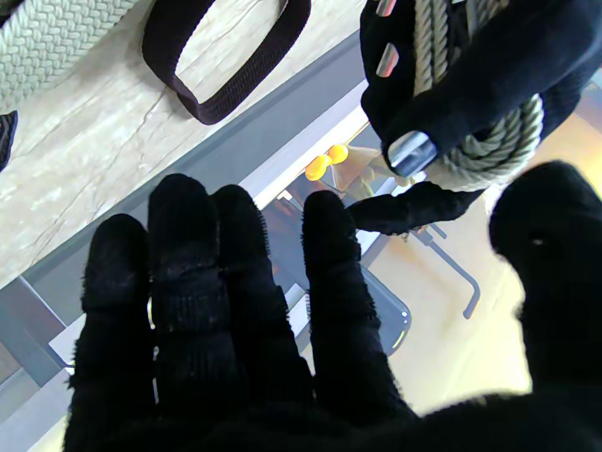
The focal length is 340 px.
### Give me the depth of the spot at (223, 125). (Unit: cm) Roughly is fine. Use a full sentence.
In camera coordinates, the spot at (223, 125) has a depth of 53 centimeters.

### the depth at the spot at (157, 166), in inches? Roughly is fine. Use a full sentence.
The spot at (157, 166) has a depth from the camera of 17 inches.

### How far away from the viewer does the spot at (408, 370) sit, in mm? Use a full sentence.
The estimated depth of the spot at (408, 370) from the camera is 451 millimeters.

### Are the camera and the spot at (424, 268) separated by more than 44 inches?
No

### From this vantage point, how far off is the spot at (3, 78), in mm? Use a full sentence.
The depth of the spot at (3, 78) is 130 millimeters.

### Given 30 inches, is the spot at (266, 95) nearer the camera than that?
Yes

